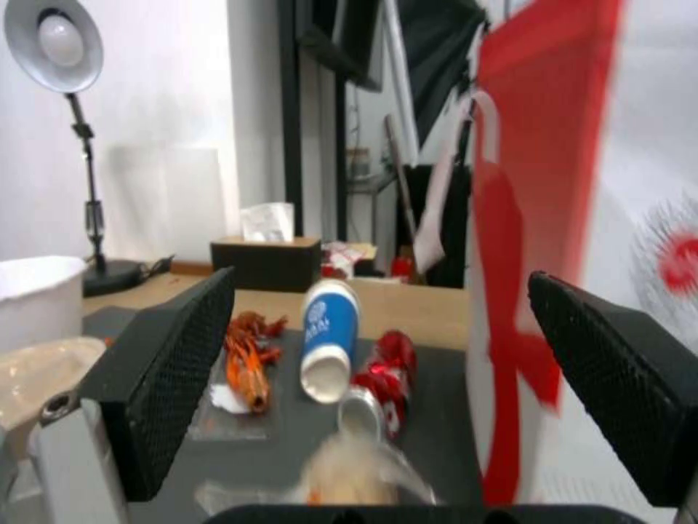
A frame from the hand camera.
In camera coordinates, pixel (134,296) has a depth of 754 millimetres.
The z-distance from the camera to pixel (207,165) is 822 millimetres.
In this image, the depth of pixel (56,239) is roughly 1010 millimetres.
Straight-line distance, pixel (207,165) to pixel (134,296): 269 millimetres.
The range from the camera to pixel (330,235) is 1484 millimetres.
